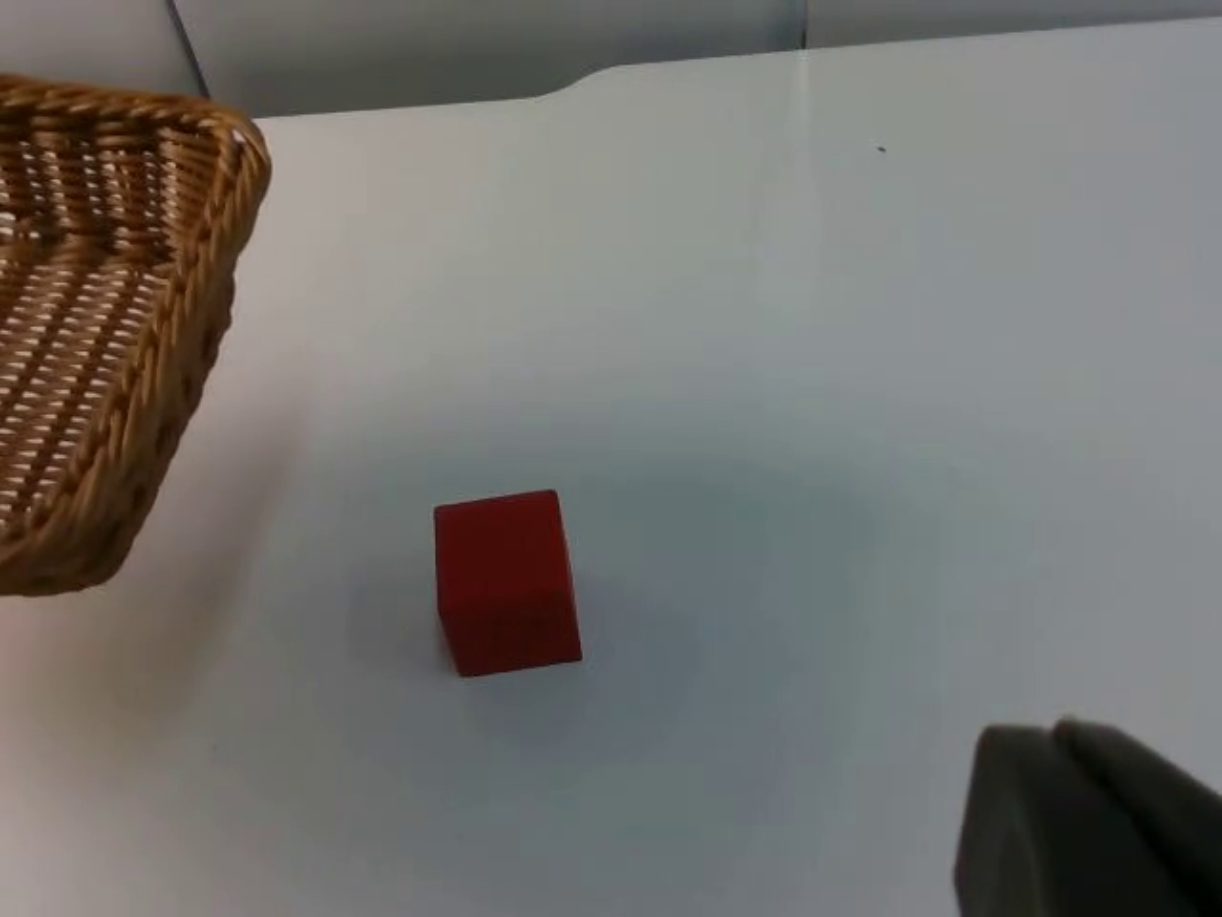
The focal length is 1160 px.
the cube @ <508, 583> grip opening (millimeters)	49
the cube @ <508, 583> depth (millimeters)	423
